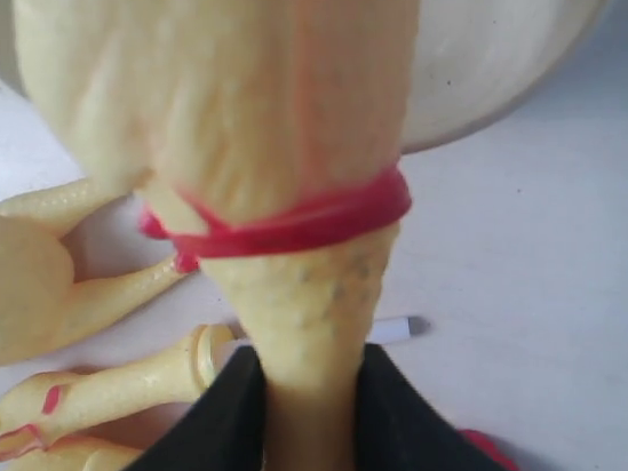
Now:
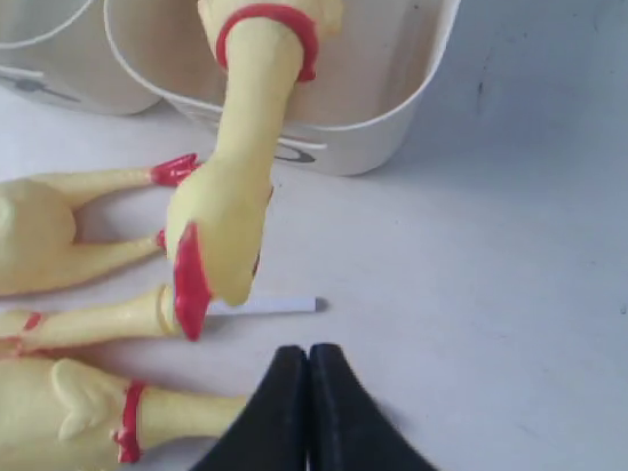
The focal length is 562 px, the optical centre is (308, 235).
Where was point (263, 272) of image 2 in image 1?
hidden
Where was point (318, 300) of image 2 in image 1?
[412, 319]
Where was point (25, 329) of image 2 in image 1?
[44, 413]
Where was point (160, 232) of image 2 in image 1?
[178, 257]
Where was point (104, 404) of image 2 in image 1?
out of view
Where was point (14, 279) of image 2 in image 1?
[9, 356]
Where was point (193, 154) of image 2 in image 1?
hidden
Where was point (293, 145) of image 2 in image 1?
hidden
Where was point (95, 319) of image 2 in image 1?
[123, 388]
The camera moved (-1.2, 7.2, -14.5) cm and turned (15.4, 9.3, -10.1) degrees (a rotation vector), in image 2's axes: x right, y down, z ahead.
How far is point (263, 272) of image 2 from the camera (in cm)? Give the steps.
Match in image 1: hidden, so can't triangulate
Estimated depth ≈ 41.4 cm
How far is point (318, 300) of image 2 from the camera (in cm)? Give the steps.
Match in image 1: (412, 319)
Lens distortion: small
With the camera's turn undone = (412, 319) rotated by (-15.4, -9.3, 10.1) degrees = (293, 491)
Disparity in y = 491 − 300 = 191 px
Pixels from centre = 491 − 235 = 256 px
Depth = (focal length × move down − pixels from centre × move ahead) ÷ disparity = (562 × 7.2 − 256 × (-14.5)) ÷ 191 = (4046.4 − (-3712)) ÷ 191 = 7758.4 ÷ 191 = 40.6 cm
